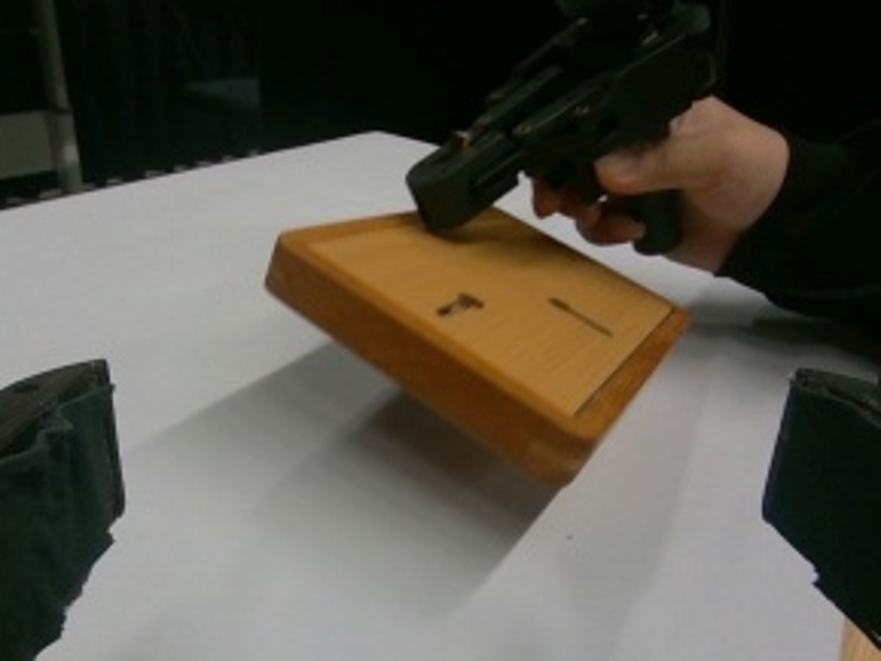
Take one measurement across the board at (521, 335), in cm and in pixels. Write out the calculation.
Real size: about 11.7 cm
Endpoints: (350, 219), (625, 406)
Apparent size = sqrt((625 - 350)^2 + (406 - 219)^2) = 333 px
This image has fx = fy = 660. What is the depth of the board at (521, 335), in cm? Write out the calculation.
Depth = focal length * real size / apparent size = 660 * 11.7 / 333 = 23.2 cm
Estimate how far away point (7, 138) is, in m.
1.667
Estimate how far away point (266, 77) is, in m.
1.142
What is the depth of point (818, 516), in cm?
8.1
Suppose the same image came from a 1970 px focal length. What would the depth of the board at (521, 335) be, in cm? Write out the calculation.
Depth = focal length * real size / apparent size = 1970 * 11.7 / 333 = 69.2 cm
